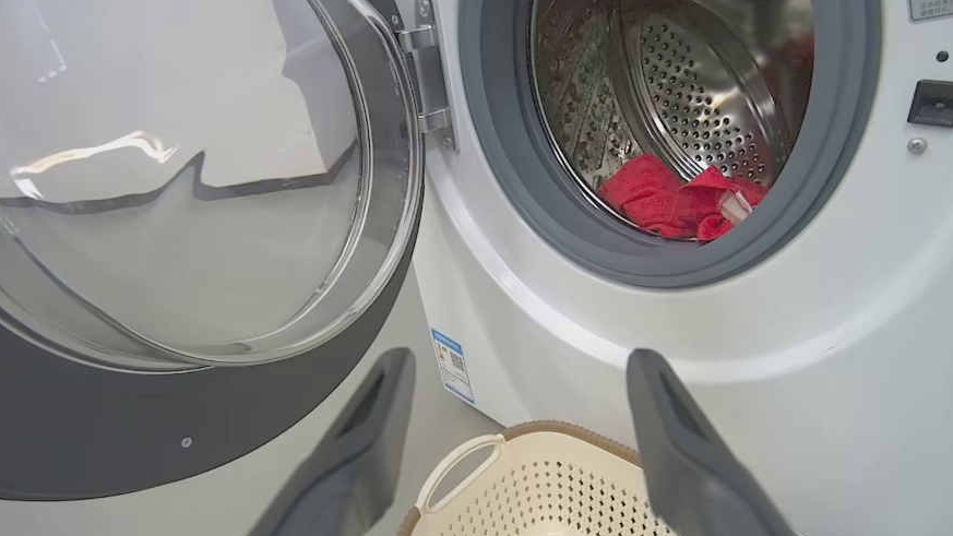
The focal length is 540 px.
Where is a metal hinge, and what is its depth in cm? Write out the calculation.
Pixel: (419, 39)
Opposite edges: (414, 3), (432, 132)
Size in the image = sqrt((432 - 414)^2 + (132 - 3)^2) = 130 px
Physical size: about 11.1 cm
Distance = focal length * physical size / size in the image = 540 * 11.1 / 130 = 46.1 cm
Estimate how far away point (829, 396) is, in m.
0.337
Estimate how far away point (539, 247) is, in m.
0.501
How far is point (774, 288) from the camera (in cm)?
35.4
